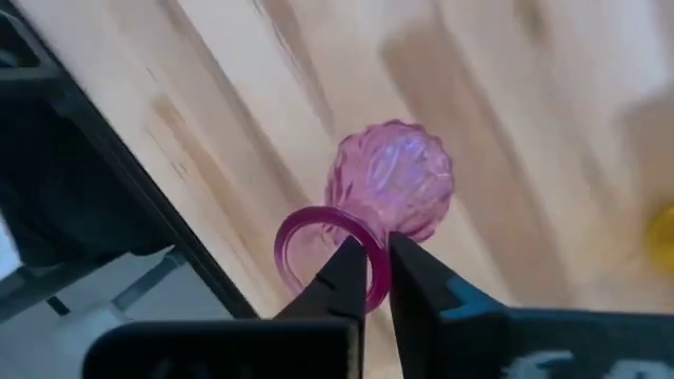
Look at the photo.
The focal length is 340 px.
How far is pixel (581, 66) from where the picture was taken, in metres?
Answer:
0.186 metres
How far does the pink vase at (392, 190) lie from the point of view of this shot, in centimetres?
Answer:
13.4 centimetres
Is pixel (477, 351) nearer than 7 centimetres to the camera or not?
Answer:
yes
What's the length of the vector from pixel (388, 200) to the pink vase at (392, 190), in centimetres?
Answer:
0.5 centimetres
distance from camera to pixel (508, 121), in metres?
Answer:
0.201 metres
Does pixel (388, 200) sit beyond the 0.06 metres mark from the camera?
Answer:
yes
